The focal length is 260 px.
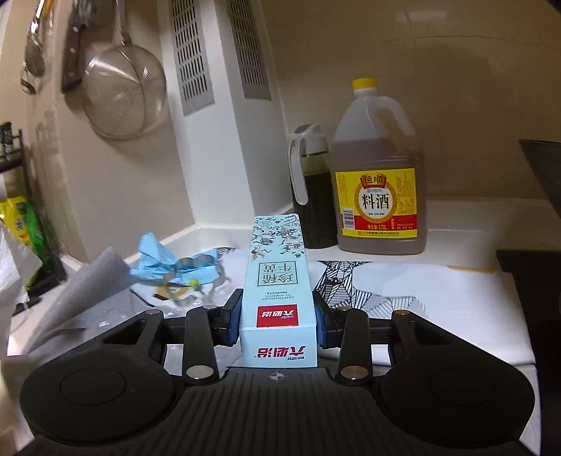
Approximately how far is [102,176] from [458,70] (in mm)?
611

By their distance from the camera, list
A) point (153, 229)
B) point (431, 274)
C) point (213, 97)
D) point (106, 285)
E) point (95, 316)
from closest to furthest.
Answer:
1. point (431, 274)
2. point (95, 316)
3. point (106, 285)
4. point (213, 97)
5. point (153, 229)

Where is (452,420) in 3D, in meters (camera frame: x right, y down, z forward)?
(0.035, 0.038, 0.034)

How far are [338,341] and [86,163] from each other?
1.364 feet

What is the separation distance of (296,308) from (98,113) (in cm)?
40.7

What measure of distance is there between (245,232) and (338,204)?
0.163 metres

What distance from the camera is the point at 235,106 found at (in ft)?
1.246

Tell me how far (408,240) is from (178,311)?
33.0cm

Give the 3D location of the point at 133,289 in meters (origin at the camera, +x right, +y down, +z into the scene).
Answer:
(-0.228, 0.086, 0.359)

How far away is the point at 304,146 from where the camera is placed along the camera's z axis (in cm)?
39.2

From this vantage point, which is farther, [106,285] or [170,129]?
[170,129]

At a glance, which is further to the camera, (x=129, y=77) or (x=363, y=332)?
(x=129, y=77)

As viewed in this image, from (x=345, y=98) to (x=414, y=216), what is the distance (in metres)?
0.248

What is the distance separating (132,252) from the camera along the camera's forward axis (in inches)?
15.42

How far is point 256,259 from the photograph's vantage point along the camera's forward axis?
168 mm

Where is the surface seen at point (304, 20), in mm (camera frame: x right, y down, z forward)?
(51, -420, 388)

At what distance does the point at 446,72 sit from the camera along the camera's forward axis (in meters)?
0.310

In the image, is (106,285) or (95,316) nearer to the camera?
(95,316)

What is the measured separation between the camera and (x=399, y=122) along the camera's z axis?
31.9 cm

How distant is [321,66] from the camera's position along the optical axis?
0.415 m

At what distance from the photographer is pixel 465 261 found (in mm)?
301

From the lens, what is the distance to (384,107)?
1.053ft

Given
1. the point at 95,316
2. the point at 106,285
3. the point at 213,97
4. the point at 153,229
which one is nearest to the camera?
the point at 95,316
